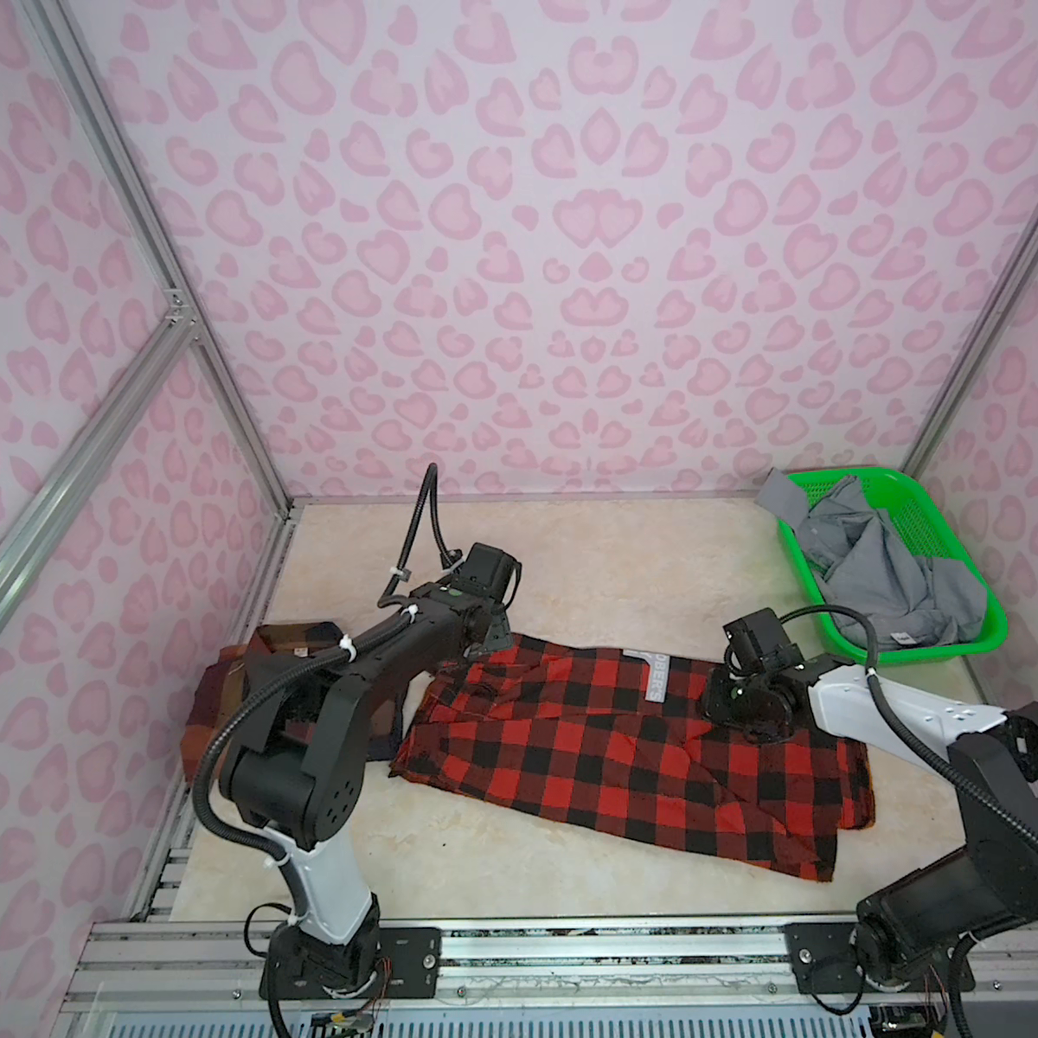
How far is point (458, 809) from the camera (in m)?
0.861
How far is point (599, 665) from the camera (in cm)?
96.9
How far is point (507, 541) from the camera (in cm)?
116.8
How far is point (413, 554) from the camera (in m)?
0.773
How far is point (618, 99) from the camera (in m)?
0.786
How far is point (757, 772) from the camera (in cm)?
88.4
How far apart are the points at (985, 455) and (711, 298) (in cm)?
51.0
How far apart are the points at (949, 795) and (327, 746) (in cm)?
82.3
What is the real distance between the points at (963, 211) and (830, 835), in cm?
84.7
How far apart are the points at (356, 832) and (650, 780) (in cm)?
39.3
